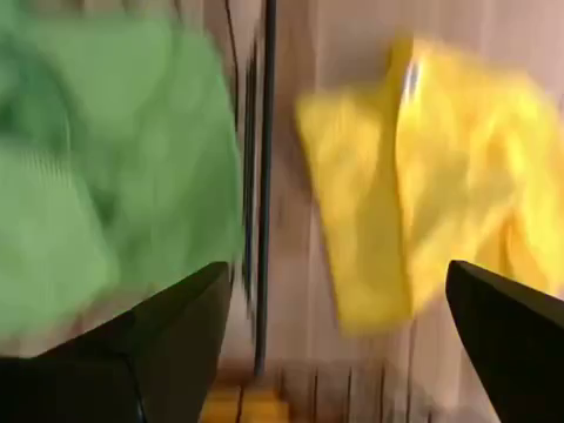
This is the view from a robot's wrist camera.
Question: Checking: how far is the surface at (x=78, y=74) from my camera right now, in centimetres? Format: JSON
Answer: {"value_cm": 21}

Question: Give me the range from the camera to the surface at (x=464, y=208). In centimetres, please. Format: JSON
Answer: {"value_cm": 27}

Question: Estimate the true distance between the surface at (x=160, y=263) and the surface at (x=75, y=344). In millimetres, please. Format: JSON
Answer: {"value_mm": 203}

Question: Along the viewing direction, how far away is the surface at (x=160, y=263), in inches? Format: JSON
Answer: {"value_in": 10}

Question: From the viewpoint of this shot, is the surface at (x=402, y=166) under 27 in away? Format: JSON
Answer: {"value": true}

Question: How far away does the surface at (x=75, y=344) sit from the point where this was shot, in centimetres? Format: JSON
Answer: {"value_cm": 6}

